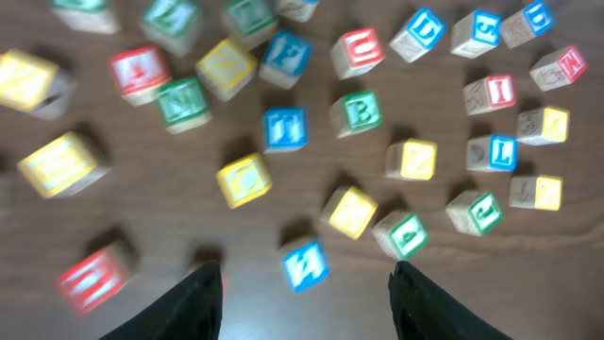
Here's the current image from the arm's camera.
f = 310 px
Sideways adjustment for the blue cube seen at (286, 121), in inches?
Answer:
left by 0.5 inches
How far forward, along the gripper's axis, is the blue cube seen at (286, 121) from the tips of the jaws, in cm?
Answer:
16.2 centimetres
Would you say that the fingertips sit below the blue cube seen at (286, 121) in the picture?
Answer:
yes
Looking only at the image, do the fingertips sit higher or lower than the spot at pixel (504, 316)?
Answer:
higher
